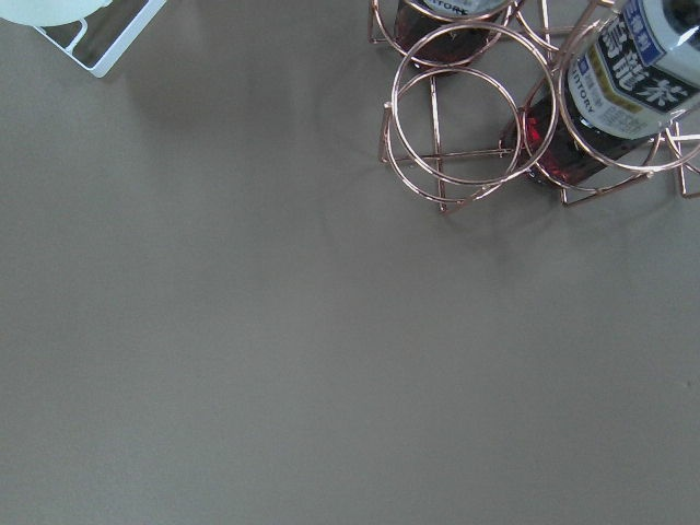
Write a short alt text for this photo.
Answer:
Bottles of dark liquid in a shiny wire rack at the top of a plain grey surface, with part of a white object in the top left corner.
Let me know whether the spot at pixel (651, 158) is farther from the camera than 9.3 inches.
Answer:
Yes
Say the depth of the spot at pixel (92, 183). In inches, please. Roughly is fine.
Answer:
The camera is 15 inches from the spot at pixel (92, 183).
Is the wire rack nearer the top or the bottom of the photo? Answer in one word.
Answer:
Top
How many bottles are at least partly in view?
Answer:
Two bottles are at least partly in view.
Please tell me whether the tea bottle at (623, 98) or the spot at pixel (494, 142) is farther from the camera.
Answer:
The spot at pixel (494, 142), it's more distant.
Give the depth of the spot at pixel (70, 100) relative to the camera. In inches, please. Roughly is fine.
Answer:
About 15 inches.
